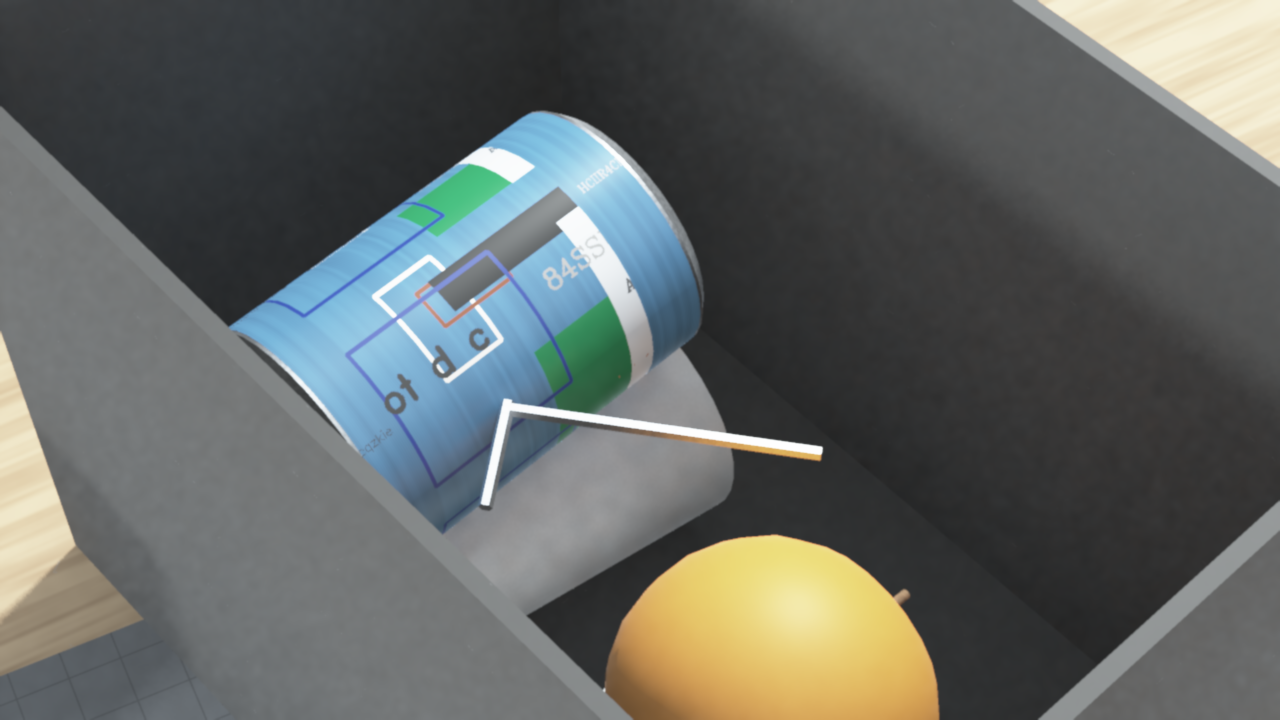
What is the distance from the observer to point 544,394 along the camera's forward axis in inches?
22.84

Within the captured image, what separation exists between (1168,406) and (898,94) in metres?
0.104

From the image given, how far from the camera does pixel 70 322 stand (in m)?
0.564

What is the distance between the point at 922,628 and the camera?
27.22 inches

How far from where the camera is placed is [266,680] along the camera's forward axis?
618 mm

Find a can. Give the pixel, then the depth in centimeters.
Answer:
(487, 310), 57.1 centimeters

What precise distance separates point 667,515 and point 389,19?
160 mm

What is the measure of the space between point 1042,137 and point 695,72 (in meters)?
0.137

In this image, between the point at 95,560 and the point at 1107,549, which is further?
the point at 95,560

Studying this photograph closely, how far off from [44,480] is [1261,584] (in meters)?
0.400

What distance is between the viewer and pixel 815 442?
732 millimetres

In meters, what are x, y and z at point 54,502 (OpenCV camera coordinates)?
(-0.180, 0.044, 0.721)

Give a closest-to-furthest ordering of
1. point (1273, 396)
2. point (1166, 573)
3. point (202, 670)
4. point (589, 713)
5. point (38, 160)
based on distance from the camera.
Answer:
point (589, 713) → point (38, 160) → point (1273, 396) → point (1166, 573) → point (202, 670)

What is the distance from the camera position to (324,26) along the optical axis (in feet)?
2.090

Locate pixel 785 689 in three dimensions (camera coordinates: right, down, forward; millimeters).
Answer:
(32, 72, 512)

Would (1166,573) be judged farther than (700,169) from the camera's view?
No

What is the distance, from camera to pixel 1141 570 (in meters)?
0.638

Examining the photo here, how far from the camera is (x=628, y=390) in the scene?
0.646 metres
